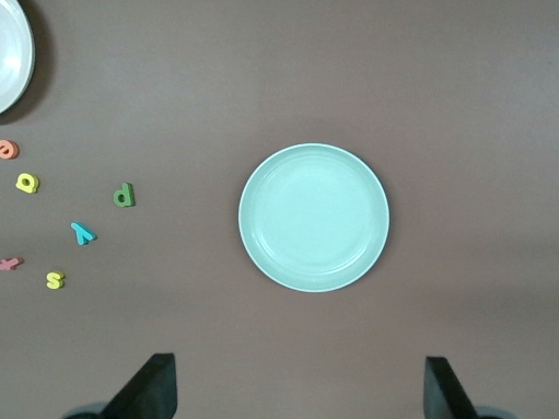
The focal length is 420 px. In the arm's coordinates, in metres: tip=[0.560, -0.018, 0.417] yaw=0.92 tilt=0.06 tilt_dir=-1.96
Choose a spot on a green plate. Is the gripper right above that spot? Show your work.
Green plate: at (314, 219)
Where the gripper would land: (337, 216)
Gap right in the image: about -0.031 m
Gap up in the image: about -0.004 m
Image right, in the arm's axes = (cos(yaw), sin(yaw)) = (cos(0.92), sin(0.92)) = (0.606, 0.796)
Image up, in the arm's axes = (-sin(yaw), cos(yaw)) = (-0.796, 0.606)
Move = gap right * image right + gap up * image up = -0.031 * (0.606, 0.796) + (-0.004) * (-0.796, 0.606) = (-0.016, -0.027) m
Goal = tip + move = (0.560, -0.018) + (-0.016, -0.027) = (0.544, -0.045) m
Length of the move = sqrt((-0.016)^2 + (-0.027)^2) = 0.031 m
Lined up (within 0.02 m)? 0.031 >= 0.02, so no
